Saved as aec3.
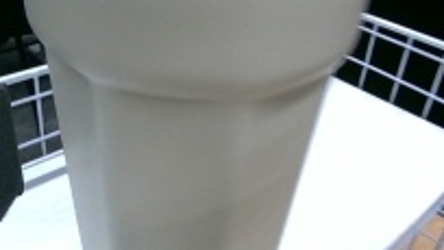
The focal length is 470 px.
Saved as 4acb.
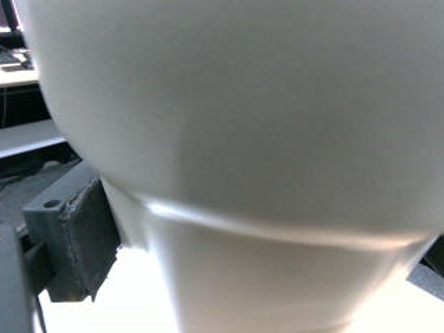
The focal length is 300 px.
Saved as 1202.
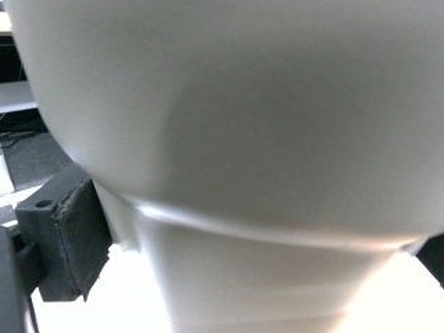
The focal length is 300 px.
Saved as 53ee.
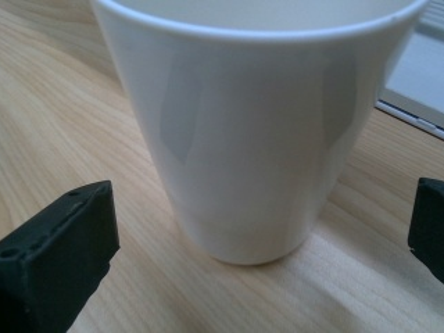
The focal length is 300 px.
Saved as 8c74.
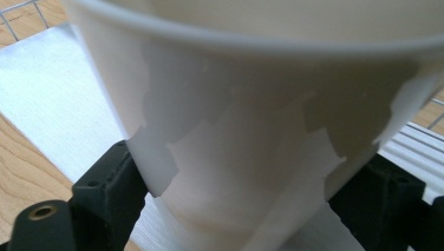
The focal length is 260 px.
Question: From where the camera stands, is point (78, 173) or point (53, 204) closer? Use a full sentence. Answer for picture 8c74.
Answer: For point (78, 173) versus point (53, 204), closer to the camera is point (53, 204).

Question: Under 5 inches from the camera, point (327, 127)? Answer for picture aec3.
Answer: No.

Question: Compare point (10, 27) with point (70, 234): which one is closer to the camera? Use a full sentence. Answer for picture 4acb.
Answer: For point (10, 27) versus point (70, 234), closer to the camera is point (70, 234).

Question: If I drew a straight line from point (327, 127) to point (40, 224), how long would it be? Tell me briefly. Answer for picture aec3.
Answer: As the crow flies, point (327, 127) to point (40, 224) is 6.7 inches.

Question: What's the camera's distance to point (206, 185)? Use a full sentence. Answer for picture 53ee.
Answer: The distance between the camera and point (206, 185) comes out to 3.4 inches.

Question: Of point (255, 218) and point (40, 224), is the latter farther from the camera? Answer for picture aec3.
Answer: Yes.

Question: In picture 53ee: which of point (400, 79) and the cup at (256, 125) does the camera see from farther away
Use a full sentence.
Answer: Comparing how far point (400, 79) and the cup at (256, 125) are from the camera, the farther is point (400, 79).

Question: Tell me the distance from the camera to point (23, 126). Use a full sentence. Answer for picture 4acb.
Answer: The estimated depth of point (23, 126) from the camera is 66.7 inches.

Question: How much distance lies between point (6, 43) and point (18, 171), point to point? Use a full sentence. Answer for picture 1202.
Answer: The real-world distance between point (6, 43) and point (18, 171) is approximately 26.2 inches.

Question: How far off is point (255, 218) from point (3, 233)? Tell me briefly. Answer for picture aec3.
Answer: From point (3, 233) to point (255, 218) it is 5.0 inches.

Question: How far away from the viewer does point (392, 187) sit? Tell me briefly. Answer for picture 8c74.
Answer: Along the camera's viewing axis, point (392, 187) is 2.6 inches out.

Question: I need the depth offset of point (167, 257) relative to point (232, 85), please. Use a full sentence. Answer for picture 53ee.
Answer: Along the depth axis, point (167, 257) lies beyond point (232, 85) by 2.8 inches.

